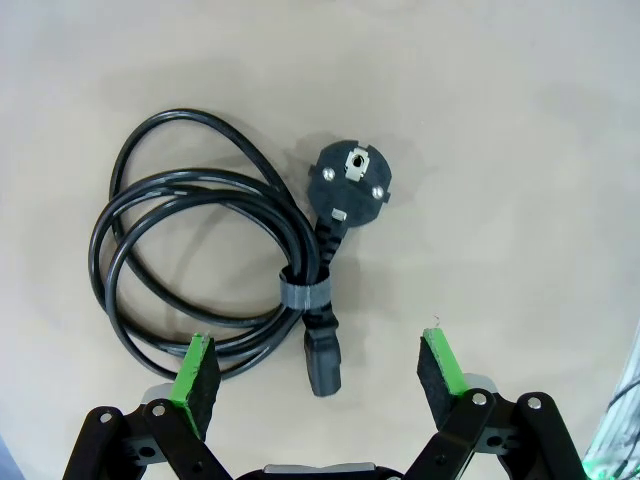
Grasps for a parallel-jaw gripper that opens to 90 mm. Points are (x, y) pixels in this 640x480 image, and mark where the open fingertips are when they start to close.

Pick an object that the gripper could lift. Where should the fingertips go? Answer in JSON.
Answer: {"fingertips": [[195, 141], [219, 233]]}

